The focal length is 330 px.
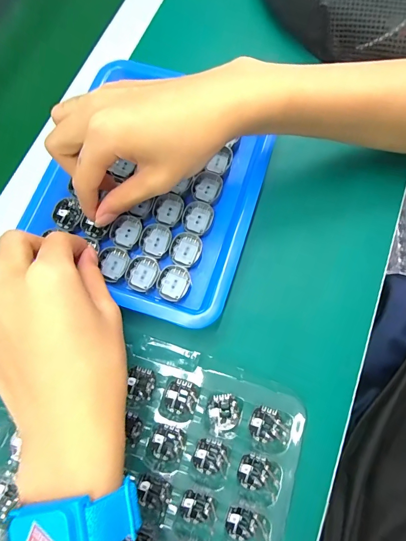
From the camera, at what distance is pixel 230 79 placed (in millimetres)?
212

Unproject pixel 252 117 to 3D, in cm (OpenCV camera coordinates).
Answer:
(3.1, -9.7, 21.0)

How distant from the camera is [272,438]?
0.779 ft

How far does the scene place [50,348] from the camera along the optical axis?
168 mm

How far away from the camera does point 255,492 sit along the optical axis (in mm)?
226

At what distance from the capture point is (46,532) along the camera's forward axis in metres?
0.135

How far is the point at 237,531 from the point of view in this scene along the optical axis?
0.728 ft

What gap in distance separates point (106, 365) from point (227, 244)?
0.147 meters

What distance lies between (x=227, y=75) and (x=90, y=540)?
257 mm

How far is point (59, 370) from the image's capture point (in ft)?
0.547

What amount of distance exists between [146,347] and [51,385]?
0.094 m

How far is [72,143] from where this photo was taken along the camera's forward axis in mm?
227

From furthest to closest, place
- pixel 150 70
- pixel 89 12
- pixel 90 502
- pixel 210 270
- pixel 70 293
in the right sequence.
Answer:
pixel 89 12
pixel 150 70
pixel 210 270
pixel 70 293
pixel 90 502

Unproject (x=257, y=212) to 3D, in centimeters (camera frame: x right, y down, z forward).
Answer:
(5.1, -5.5, 31.2)

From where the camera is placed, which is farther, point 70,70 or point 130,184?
point 70,70

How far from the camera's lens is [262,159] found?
0.929 ft

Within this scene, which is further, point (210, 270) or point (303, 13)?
point (303, 13)

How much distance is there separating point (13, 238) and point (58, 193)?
93 millimetres

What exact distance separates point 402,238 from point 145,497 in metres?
0.720

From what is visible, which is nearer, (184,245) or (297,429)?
(297,429)

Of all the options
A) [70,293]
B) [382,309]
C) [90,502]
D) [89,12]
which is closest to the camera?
[90,502]

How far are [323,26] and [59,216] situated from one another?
0.973 feet

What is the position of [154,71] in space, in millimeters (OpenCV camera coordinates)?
(-45, -185, 309)
